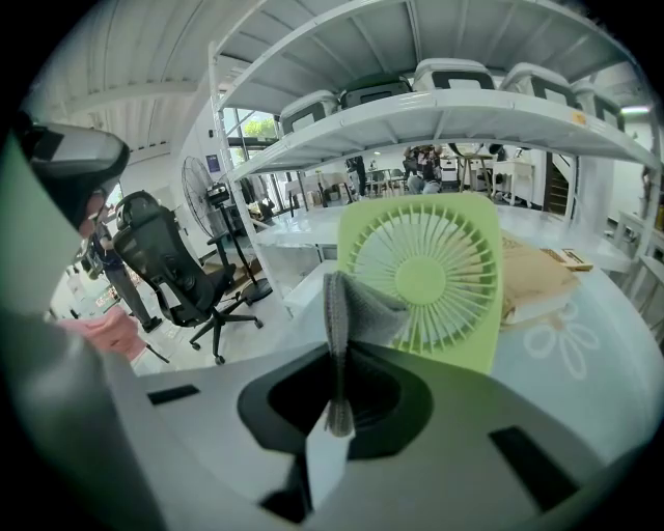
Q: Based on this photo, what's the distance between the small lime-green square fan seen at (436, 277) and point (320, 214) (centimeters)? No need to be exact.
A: They're about 102 centimeters apart.
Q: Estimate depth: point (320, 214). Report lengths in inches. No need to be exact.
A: Roughly 41 inches.
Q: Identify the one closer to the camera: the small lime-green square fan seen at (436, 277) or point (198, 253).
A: The small lime-green square fan seen at (436, 277) is in front.
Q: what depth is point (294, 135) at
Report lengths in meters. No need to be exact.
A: The camera is 0.44 meters from point (294, 135).
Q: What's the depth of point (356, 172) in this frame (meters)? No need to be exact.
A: Roughly 3.63 meters.
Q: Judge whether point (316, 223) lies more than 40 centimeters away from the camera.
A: Yes.
